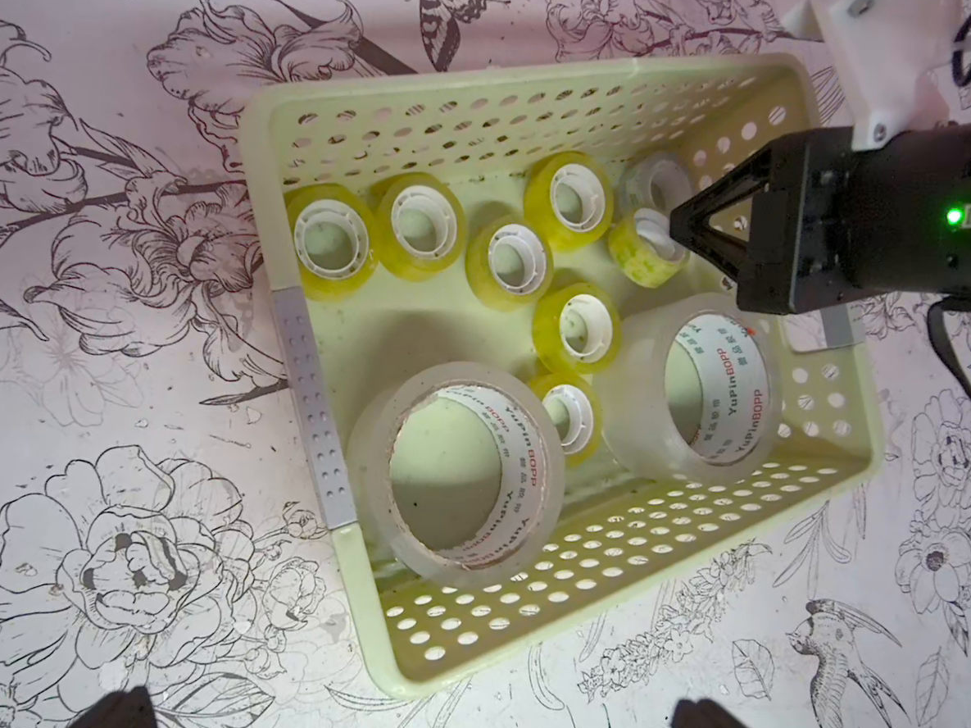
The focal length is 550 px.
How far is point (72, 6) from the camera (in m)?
0.241
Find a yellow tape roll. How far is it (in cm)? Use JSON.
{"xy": [567, 186], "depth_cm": 31.1}
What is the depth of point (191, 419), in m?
0.251
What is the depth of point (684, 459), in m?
0.283
